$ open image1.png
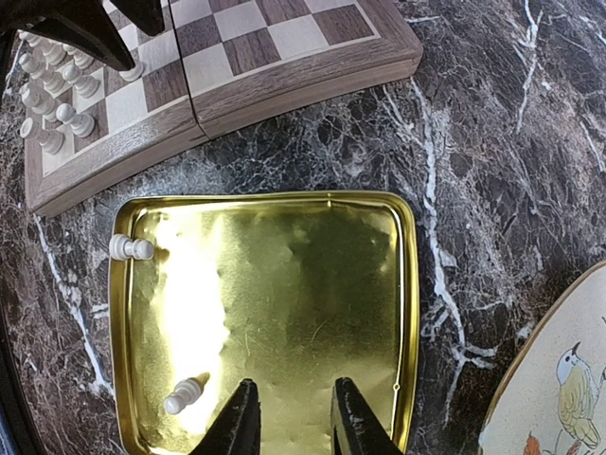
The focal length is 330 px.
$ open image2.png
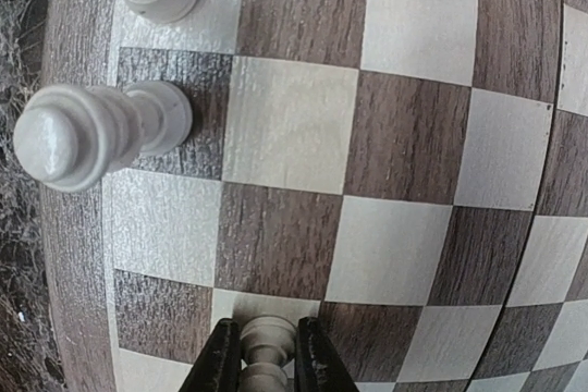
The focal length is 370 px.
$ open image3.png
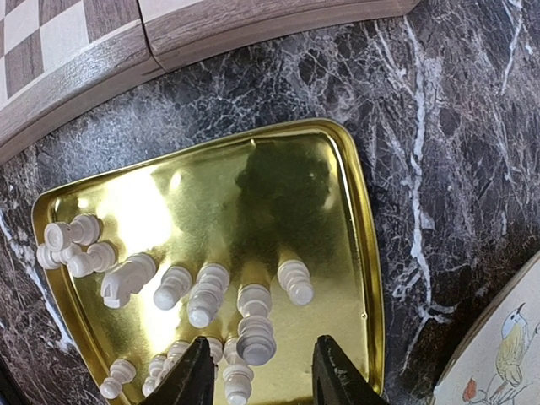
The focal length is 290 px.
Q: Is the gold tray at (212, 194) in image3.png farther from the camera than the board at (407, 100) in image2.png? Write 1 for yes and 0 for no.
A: 1
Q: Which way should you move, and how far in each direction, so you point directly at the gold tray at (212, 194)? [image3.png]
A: 2.5 centimetres to the left, 3.2 centimetres up
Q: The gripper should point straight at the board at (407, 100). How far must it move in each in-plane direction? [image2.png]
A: 3.3 centimetres to the right, 6.0 centimetres up
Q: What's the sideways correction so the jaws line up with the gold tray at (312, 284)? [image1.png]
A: 0.9 centimetres to the right
